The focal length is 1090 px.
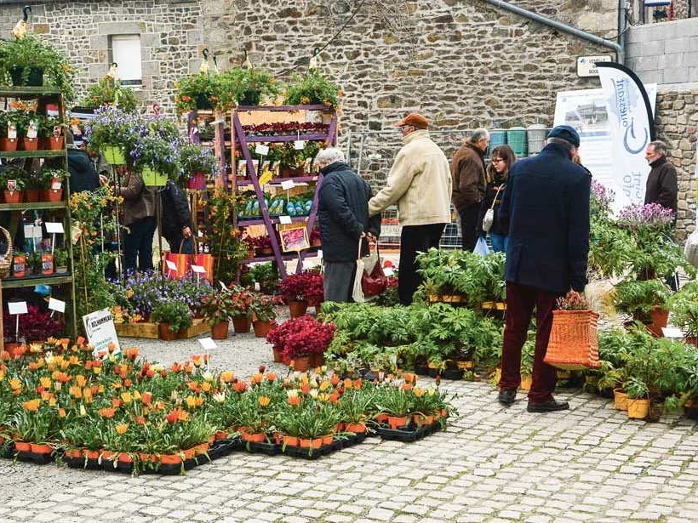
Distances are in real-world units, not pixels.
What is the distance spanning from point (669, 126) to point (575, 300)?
10876 millimetres

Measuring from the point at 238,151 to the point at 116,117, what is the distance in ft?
7.68

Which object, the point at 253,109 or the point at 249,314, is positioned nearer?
the point at 249,314

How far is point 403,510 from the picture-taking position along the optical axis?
5250 mm

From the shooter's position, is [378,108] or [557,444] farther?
[378,108]

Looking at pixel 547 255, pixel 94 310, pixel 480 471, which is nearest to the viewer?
pixel 480 471

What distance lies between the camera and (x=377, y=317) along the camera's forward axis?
29.2ft

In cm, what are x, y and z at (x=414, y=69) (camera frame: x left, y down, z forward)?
(-117, -345, 1959)

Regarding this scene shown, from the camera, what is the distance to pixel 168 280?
11.2 m

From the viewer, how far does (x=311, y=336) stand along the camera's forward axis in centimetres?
881

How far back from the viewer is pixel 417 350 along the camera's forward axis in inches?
331

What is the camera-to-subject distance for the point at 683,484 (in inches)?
225

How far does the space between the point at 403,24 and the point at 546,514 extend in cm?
1537

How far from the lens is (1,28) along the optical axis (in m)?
22.5

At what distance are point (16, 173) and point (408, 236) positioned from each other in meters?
3.63

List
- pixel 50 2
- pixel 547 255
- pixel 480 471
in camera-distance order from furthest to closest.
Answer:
pixel 50 2 → pixel 547 255 → pixel 480 471

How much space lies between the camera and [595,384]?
7770mm

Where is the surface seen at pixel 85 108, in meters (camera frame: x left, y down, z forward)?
(3.78, -2.20, 15.68)

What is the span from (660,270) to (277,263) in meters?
5.07

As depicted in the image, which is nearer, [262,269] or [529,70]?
[262,269]

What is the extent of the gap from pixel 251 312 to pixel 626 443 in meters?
5.10

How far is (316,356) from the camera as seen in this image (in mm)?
8898

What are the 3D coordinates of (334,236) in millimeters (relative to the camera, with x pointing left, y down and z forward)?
(138, -229, 10141)
